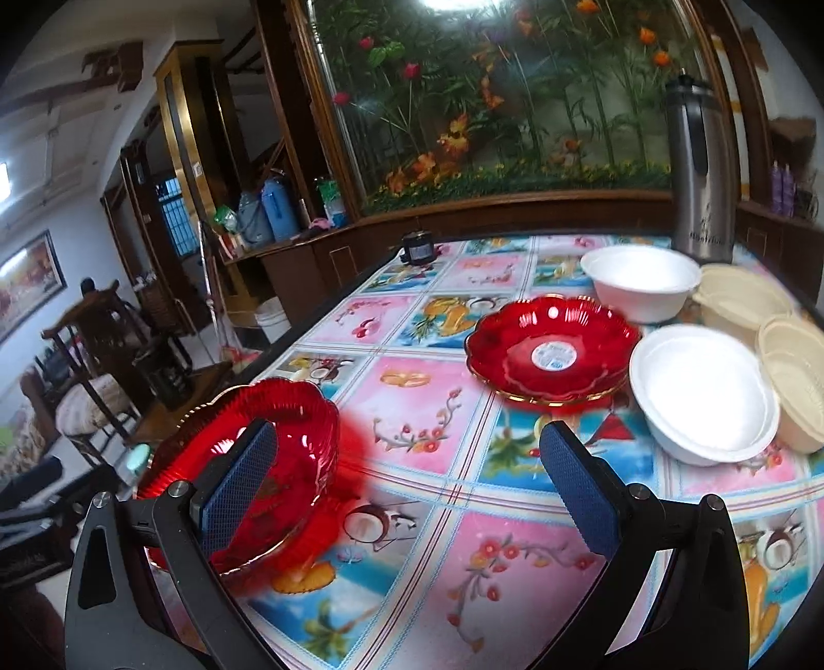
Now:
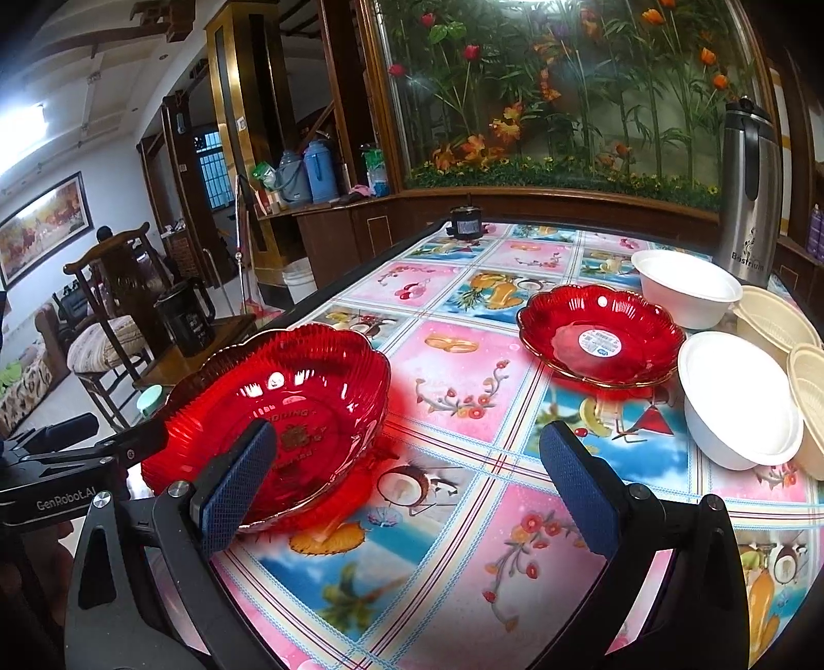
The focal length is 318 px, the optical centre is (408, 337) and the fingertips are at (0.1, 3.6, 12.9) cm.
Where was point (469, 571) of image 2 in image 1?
[433, 598]
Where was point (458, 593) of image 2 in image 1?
[424, 619]
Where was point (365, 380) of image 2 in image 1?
[322, 428]
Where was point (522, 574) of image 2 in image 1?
[484, 598]
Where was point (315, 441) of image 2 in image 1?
[285, 490]
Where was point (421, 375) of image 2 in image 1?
[378, 415]
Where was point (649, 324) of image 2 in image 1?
[603, 328]
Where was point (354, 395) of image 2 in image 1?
[315, 443]
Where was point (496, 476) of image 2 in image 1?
[452, 507]
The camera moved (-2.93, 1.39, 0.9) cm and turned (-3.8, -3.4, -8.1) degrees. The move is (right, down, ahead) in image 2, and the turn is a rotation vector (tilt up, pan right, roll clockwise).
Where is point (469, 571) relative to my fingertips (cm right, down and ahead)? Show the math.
Same point in image 1: (433, 598)
Lens distortion: too large to triangulate
Depth ≈ 12.6 cm
Right of the camera ≈ 3.1 cm
Down from the camera ≈ 11.8 cm
From the fingertips = (right, down, depth) - fingertips = (3.1, 11.8, 12.6) - (0.1, 3.6, 12.9) = (3.0, 8.2, -0.3) cm
Between the fingers? no
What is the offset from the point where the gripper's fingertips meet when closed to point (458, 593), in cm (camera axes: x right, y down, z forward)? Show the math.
Same point in image 1: (424, 619)
Lens distortion: too large to triangulate
Depth ≈ 11.6 cm
Right of the camera ≈ 2.4 cm
Down from the camera ≈ 12.5 cm
From the fingertips = (right, down, depth) - fingertips = (2.4, 12.5, 11.6) - (0.1, 3.6, 12.9) = (2.3, 8.9, -1.3) cm
Between the fingers? no
